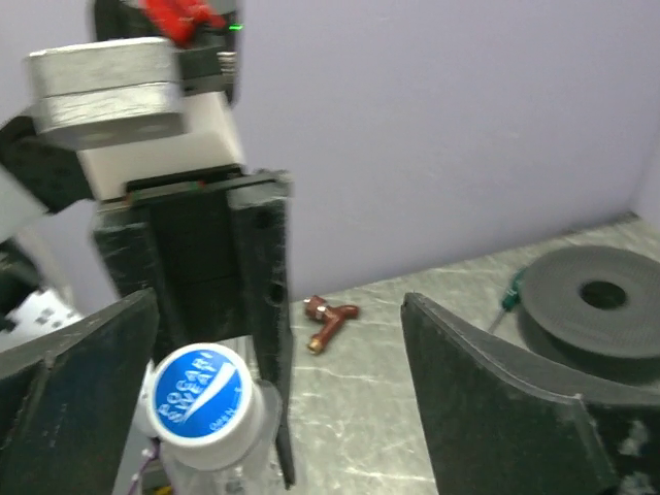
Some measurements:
closer one (the white cap at pixel column 205, row 409, the black disc) - The white cap
grip width for the white cap at pixel column 205, row 409 - 2.8 cm
